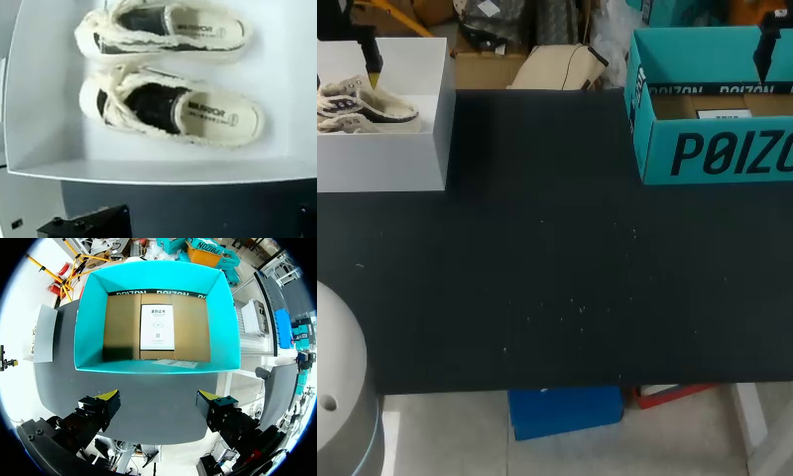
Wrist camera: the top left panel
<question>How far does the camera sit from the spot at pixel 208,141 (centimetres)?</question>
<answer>26.9 cm</answer>
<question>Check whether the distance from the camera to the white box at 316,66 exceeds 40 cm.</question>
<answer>No</answer>
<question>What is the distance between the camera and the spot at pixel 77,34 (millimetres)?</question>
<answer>337 mm</answer>
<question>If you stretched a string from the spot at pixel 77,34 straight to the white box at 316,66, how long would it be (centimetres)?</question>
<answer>33.4 cm</answer>
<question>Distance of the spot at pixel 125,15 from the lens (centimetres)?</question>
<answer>29.9 cm</answer>
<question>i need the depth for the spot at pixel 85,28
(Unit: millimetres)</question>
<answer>323 mm</answer>
